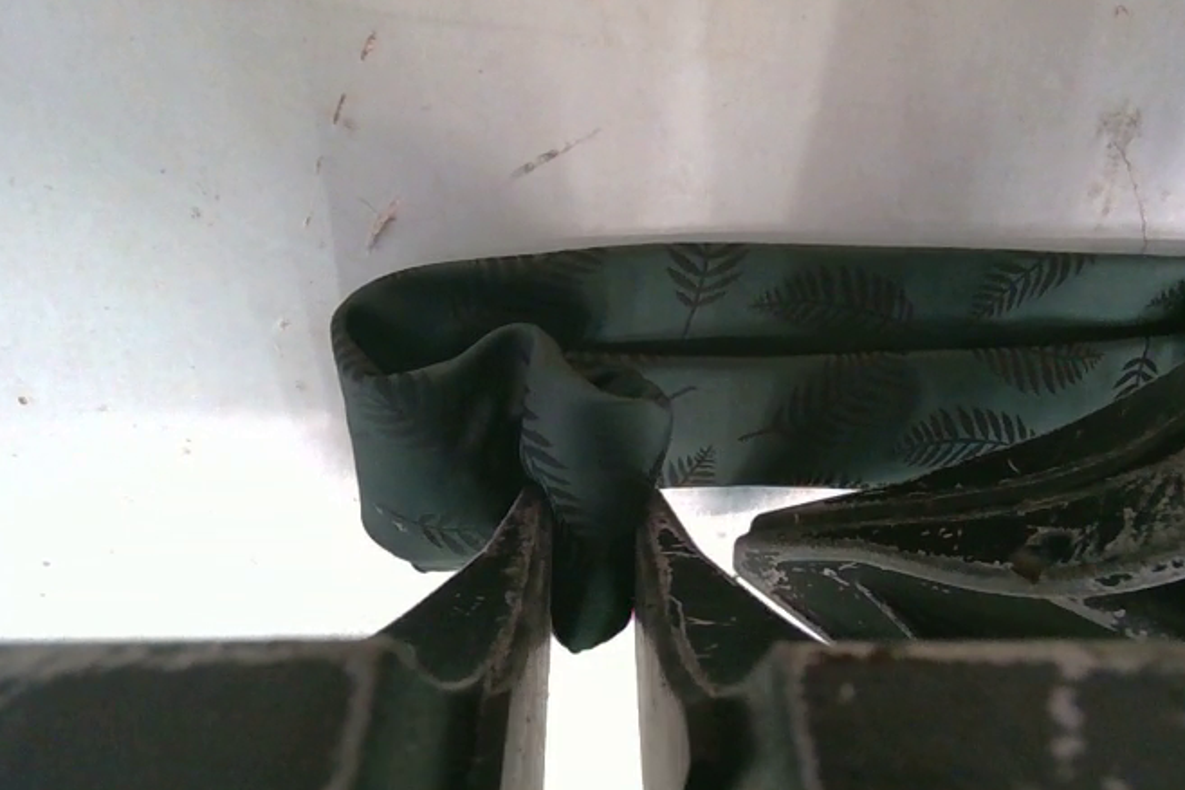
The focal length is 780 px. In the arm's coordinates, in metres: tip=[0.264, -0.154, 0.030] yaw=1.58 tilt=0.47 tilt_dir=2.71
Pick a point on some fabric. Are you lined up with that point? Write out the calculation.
Fabric: at (794, 359)
Where the gripper would land: (598, 503)
Offset right in the image ≈ 0.045 m
Offset up in the image ≈ 0.019 m
Image right, in the arm's axes = (cos(yaw), sin(yaw)) = (cos(1.58), sin(1.58)) = (-0.009, 1.000)
Image up, in the arm's axes = (-sin(yaw), cos(yaw)) = (-1.000, -0.009)
Move = offset right * image right + offset up * image up = 0.045 * (-0.009, 1.000) + 0.019 * (-1.000, -0.009) = (-0.019, 0.045) m
Target = tip + move = (0.264, -0.154) + (-0.019, 0.045) = (0.245, -0.109) m
Distance to move = sqrt((-0.019)^2 + 0.045^2) = 0.049 m
Lined up (within 0.02 m)? 0.049 >= 0.02, so no
